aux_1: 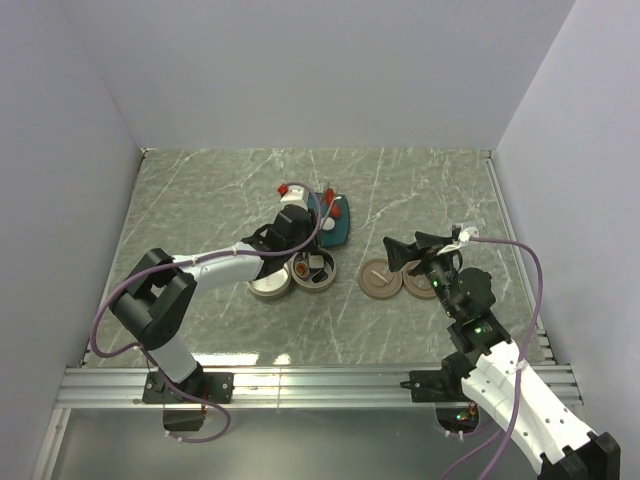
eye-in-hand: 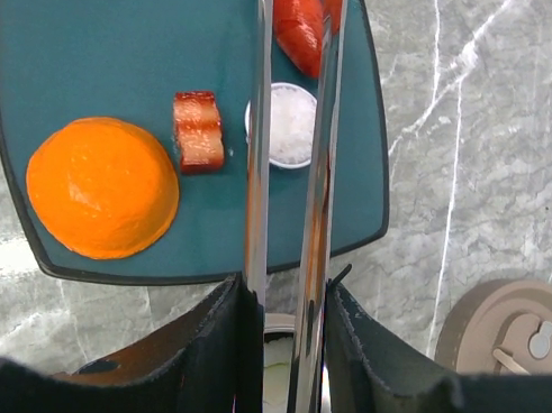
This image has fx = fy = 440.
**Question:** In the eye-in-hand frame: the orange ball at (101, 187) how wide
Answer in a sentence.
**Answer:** The physical width of the orange ball at (101, 187) comes out to 2.3 in.

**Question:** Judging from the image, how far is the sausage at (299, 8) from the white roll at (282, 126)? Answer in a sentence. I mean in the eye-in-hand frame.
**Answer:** Going straight from the sausage at (299, 8) to the white roll at (282, 126) covers 2.4 in.

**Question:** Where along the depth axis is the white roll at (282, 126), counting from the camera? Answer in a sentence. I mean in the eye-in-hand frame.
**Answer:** In camera coordinates, the white roll at (282, 126) has a depth of 8.2 in.

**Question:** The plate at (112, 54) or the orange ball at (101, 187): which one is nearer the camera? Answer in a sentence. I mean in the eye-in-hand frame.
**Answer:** Between the orange ball at (101, 187) and the plate at (112, 54), the nearer to the camera turns out to be the orange ball.

